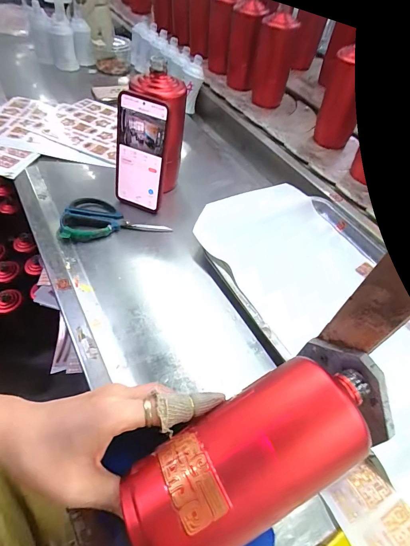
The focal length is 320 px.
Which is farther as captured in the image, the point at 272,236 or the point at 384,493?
the point at 272,236

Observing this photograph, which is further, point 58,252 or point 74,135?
point 74,135

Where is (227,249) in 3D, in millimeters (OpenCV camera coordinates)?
(37, -39, 525)

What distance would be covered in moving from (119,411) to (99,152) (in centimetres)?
55.8

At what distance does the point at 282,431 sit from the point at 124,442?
12.1 cm

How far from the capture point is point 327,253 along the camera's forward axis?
59.8 centimetres

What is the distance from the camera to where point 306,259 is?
0.597 metres

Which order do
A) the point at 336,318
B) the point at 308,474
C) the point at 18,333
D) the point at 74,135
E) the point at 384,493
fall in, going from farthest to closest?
the point at 18,333 → the point at 74,135 → the point at 384,493 → the point at 336,318 → the point at 308,474

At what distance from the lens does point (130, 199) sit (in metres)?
0.540

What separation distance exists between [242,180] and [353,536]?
548mm

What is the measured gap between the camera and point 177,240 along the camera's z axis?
0.510m

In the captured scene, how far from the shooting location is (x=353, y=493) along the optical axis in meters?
0.309

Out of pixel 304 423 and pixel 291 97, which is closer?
pixel 304 423

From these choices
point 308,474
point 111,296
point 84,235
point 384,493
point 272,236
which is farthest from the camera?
point 272,236

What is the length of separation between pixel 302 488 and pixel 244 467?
4.3 centimetres

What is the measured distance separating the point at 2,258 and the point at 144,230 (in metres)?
0.727

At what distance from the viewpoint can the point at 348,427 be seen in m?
0.229

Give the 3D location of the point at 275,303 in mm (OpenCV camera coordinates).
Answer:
(138, 59, 623)

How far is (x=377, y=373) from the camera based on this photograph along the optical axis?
0.834 ft

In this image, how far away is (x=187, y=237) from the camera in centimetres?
51.0

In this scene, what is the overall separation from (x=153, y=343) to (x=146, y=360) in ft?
0.070

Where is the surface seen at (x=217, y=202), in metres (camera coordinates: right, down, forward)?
(0.020, -0.115, 0.523)

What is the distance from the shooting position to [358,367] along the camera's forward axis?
0.862 feet
